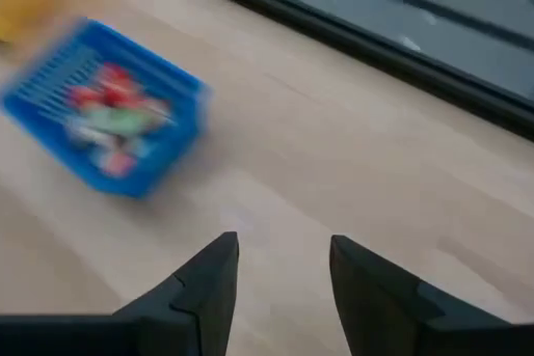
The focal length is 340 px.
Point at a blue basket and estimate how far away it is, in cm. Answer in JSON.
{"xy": [32, 97], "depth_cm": 30.0}
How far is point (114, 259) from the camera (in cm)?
27.2
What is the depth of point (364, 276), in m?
0.08
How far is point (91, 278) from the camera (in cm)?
26.8
